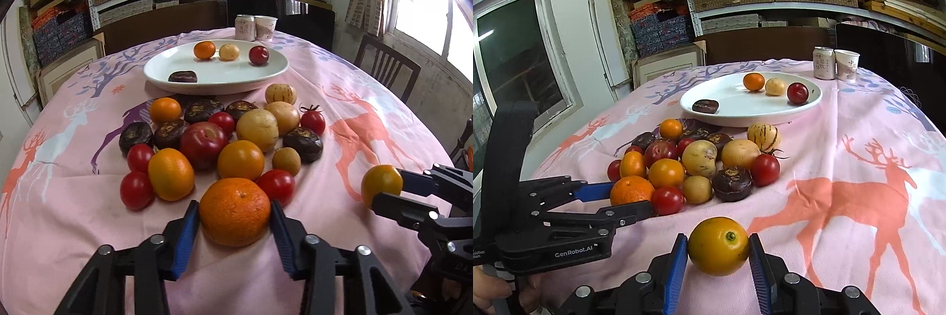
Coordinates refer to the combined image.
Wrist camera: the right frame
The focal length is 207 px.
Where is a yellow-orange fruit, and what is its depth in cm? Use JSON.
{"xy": [718, 250], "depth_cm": 10.5}
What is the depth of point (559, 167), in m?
0.329
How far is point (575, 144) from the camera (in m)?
0.387
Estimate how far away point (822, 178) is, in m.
0.193
